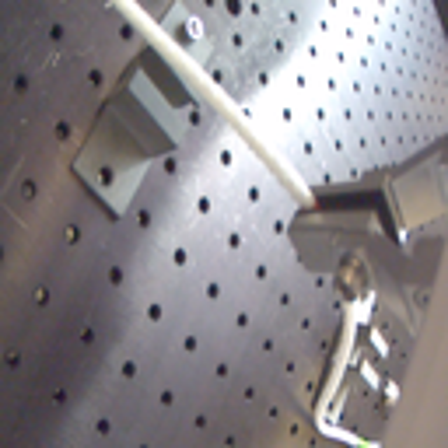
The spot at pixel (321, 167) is 0.0 cm above the tabletop.
